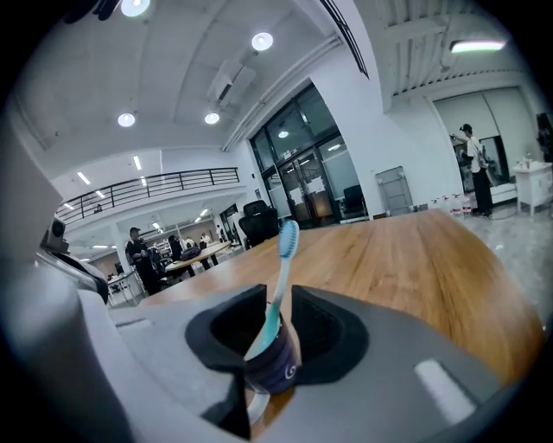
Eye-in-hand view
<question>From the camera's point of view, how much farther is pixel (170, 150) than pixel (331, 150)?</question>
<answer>about 0.64 metres</answer>
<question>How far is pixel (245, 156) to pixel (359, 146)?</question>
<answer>about 4.48 metres</answer>
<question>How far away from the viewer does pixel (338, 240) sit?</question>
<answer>about 0.48 metres</answer>
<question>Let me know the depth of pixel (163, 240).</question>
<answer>about 5.05 metres</answer>
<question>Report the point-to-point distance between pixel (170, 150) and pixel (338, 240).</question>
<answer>about 6.60 metres</answer>
